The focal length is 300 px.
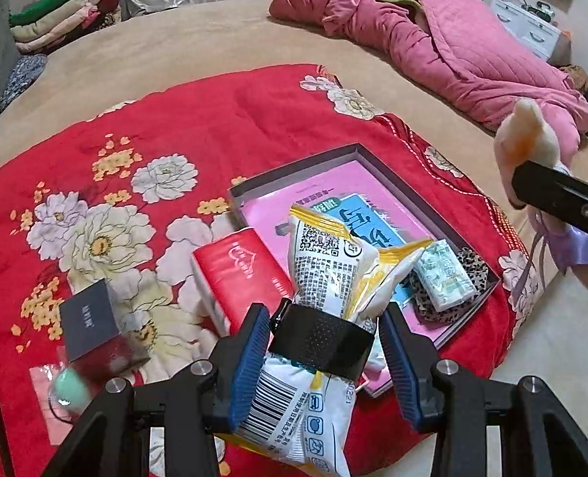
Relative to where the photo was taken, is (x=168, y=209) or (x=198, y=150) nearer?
(x=168, y=209)

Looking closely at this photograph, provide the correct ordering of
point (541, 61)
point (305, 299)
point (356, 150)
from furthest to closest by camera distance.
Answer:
point (541, 61) → point (356, 150) → point (305, 299)

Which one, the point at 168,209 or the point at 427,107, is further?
the point at 427,107

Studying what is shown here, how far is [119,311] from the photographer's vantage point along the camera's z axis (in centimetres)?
27.6

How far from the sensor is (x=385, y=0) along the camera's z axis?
744 mm

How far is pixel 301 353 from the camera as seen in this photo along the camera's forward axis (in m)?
0.093

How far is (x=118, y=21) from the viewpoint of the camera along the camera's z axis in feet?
4.872

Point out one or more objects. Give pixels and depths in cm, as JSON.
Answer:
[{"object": "small green-patterned tissue pack", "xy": [445, 277], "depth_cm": 29.9}, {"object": "red tissue pack", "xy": [241, 272], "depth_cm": 25.5}, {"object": "pink printed liner", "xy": [363, 204], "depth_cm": 41.6}, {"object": "red floral quilt", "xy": [183, 127], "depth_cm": 51.0}, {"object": "leopard-print scrunchie", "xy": [470, 272], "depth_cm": 31.6}]

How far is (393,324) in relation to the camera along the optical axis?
0.098 meters

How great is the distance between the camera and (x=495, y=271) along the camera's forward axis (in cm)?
35.1

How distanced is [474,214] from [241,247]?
0.369 m

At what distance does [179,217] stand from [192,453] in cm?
37.6

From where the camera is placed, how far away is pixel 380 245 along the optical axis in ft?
1.231

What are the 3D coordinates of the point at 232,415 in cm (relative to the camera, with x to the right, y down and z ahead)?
(-1.7, 4.5, 6.6)

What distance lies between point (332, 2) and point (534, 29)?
1487mm

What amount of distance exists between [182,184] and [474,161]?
542 millimetres

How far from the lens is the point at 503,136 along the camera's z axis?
111 millimetres

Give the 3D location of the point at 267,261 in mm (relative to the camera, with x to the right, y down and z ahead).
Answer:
(-24, 20, 267)
